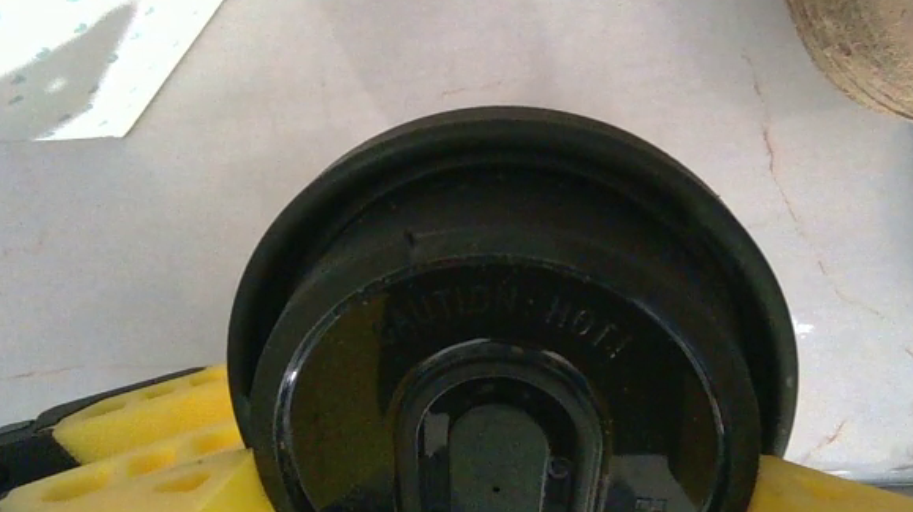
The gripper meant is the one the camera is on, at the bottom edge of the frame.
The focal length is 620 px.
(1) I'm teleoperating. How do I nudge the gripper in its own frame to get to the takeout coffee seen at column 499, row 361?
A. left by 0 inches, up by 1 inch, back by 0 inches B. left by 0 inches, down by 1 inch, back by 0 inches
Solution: A
